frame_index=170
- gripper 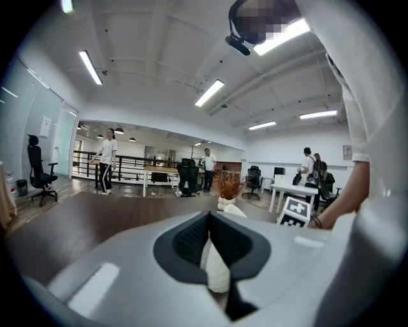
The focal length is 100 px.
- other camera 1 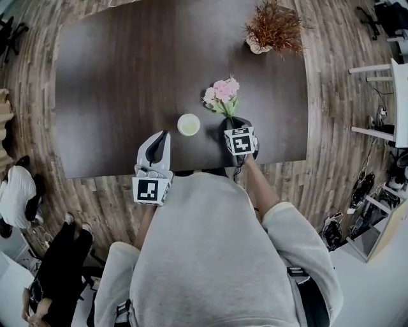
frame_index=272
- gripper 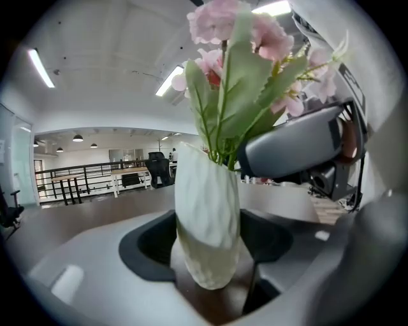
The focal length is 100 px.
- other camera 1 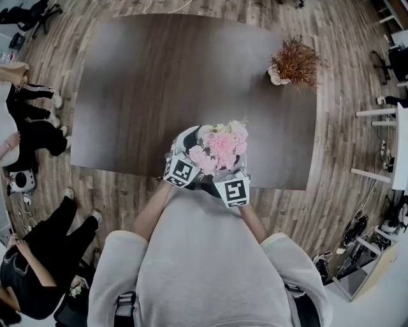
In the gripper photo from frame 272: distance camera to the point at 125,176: 309 cm.
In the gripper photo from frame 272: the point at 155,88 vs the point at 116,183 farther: The point at 155,88.
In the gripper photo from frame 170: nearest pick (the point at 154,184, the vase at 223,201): The vase at 223,201.
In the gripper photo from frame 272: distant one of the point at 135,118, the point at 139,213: The point at 135,118.
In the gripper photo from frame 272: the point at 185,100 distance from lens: 356 cm.
